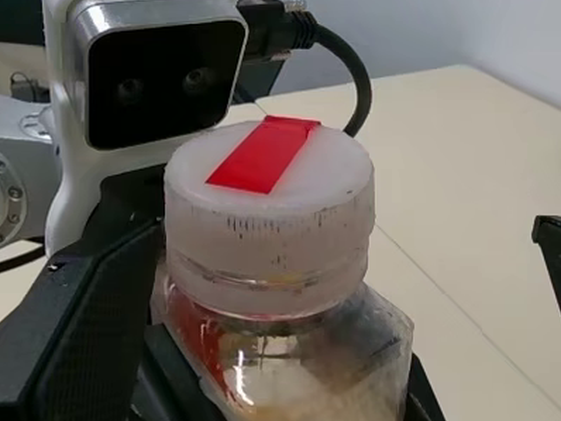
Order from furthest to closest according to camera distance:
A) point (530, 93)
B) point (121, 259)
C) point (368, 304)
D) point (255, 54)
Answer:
point (530, 93)
point (255, 54)
point (368, 304)
point (121, 259)

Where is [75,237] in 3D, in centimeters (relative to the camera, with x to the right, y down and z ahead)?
(-6.5, 0.9, 17.9)

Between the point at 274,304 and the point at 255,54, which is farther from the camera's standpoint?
the point at 255,54

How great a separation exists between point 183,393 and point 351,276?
0.04 m

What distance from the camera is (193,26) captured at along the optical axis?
131 millimetres

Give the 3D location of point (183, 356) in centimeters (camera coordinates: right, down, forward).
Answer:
(-1.8, 2.8, 10.7)

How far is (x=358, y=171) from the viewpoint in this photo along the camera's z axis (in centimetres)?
10.1

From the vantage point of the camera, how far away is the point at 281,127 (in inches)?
4.69

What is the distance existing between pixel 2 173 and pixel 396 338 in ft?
0.58

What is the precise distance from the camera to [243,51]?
147 mm

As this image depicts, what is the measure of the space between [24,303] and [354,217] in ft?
0.17

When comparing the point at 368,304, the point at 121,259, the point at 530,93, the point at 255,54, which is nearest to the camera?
the point at 121,259

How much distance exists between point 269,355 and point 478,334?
342 mm

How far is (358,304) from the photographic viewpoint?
0.10 meters

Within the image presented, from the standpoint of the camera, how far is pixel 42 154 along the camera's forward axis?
218 millimetres

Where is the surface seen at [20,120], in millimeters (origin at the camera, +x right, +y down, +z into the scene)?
(-107, -37, 227)

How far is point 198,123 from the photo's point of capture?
15.9cm

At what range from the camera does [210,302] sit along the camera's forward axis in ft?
0.32

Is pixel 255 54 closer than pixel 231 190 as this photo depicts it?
No

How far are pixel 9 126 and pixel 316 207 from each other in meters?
0.18

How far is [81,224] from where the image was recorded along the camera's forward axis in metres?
0.18

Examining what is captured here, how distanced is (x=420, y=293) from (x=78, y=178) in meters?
0.33

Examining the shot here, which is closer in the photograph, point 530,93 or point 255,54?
point 255,54
